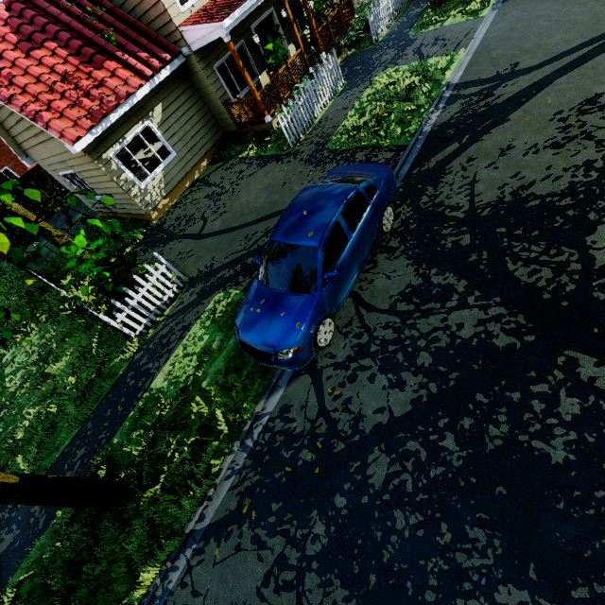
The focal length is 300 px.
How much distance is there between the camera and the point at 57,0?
1001cm

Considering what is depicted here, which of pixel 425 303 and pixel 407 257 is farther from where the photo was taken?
pixel 407 257

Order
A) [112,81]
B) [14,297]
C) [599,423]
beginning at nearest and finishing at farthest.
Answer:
[599,423]
[112,81]
[14,297]

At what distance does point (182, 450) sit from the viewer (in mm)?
5414

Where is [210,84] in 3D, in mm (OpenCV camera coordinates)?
(-3452, -8160, 11328)

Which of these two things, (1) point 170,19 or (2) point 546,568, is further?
(1) point 170,19

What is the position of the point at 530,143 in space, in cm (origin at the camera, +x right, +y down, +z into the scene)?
(458, -320, 607)

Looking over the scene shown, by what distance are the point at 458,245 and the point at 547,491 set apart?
12.3ft

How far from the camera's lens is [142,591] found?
14.2 feet

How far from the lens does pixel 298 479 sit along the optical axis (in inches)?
171

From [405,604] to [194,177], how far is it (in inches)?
540

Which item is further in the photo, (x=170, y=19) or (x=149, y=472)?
(x=170, y=19)

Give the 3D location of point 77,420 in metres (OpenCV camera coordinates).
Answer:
(-5.15, 2.70, 6.94)

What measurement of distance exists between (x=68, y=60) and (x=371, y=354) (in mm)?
12882

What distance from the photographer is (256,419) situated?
5.22m

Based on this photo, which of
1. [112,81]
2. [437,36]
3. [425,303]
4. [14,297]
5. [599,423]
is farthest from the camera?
[14,297]

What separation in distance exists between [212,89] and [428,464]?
1365 cm

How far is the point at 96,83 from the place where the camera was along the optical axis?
961 cm

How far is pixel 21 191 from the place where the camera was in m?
19.9

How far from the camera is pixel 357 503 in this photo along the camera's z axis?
3877mm

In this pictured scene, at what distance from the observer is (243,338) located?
5316mm

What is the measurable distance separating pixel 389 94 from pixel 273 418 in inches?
407

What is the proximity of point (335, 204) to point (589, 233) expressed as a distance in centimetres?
387
